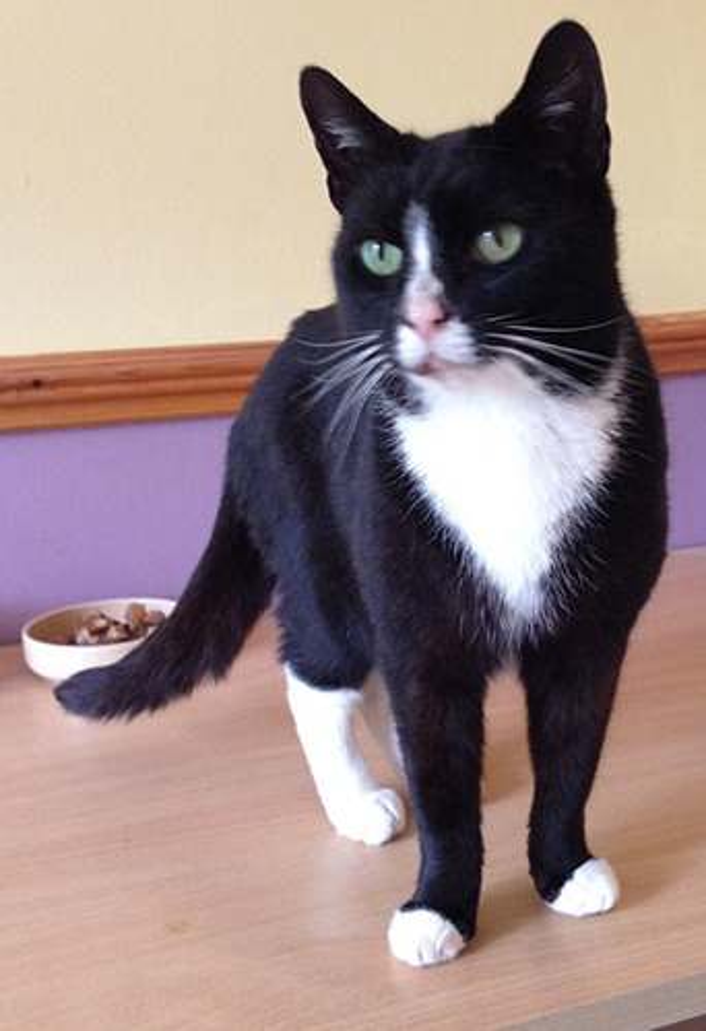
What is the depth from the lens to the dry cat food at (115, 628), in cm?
117.6
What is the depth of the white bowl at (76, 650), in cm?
115.1
